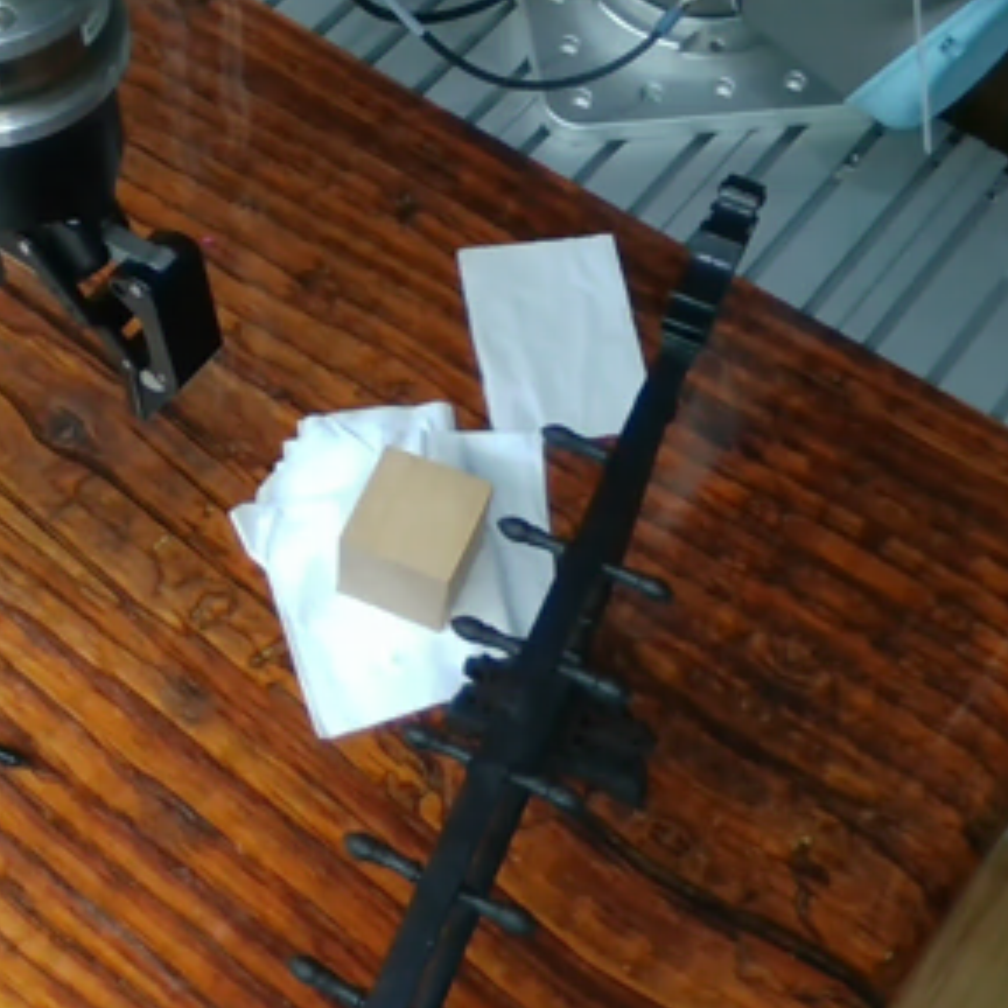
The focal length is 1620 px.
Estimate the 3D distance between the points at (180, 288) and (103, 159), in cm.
5.0
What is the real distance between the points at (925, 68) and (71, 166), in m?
0.530
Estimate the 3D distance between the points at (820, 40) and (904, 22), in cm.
5.4
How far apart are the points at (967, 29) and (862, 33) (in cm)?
5.4
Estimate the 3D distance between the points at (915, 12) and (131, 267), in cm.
50.8
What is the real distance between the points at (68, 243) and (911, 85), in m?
0.521
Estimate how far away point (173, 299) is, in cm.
55.3
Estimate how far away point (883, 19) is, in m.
0.856
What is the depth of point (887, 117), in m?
0.898
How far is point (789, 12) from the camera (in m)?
0.905
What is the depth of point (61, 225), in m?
0.546
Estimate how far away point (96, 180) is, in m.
0.534
